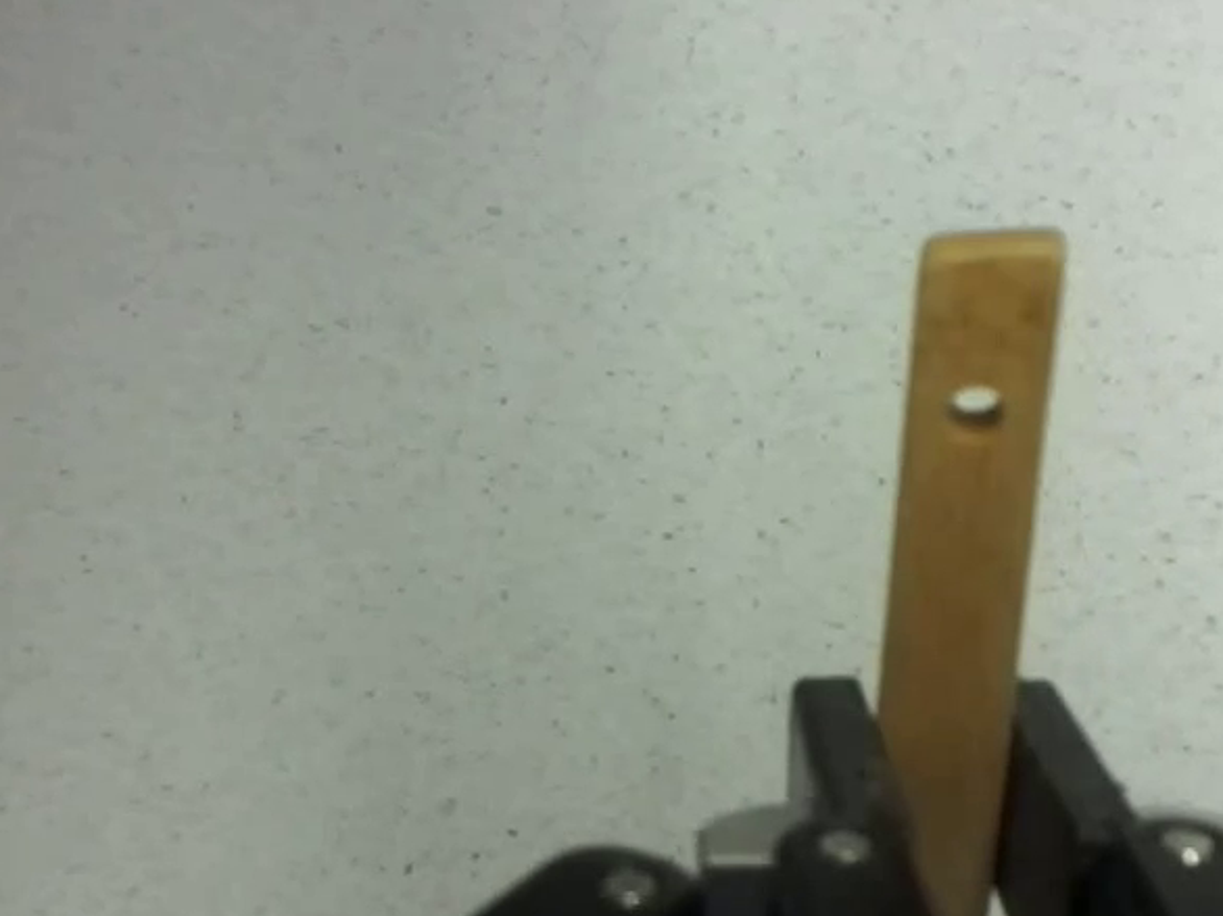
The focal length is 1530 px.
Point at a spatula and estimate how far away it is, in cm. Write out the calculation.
Pixel: (971, 518)
Opposite edges: (888, 581), (1026, 595)
Span in the image = sqrt((1026 - 888)^2 + (595 - 581)^2) = 139 px
Real span ≈ 1.3 cm
Distance from the camera = focal length * real span / span in the image = 1530 * 1.3 / 139 = 14.3 cm
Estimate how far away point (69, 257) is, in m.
0.458
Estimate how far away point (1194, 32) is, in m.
0.371
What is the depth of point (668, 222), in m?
0.402
